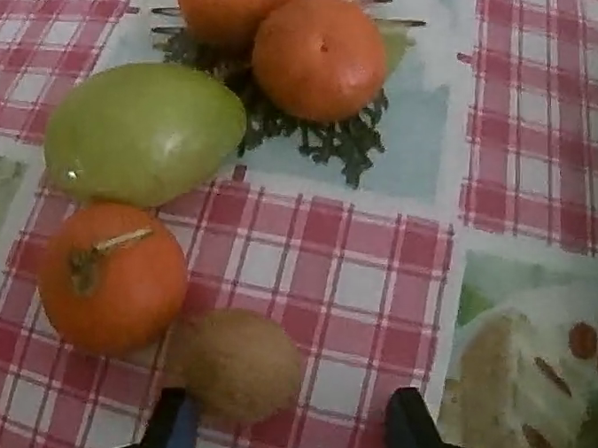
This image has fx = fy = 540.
**Question:** If a level laser beam moves upward across the image from its bottom, which of the small round brown fruit seen at (241, 364) or the green mango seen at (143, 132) does it cross first?
**Answer:** the small round brown fruit

**Question:** Should a rope on the green mango be pulled leftwards to centre it in the frame?
**Answer:** no

**Question:** If image x increased to the left instead, would the x of the green mango minus the x of the small round brown fruit seen at (241, 364) be negative or positive?
**Answer:** positive

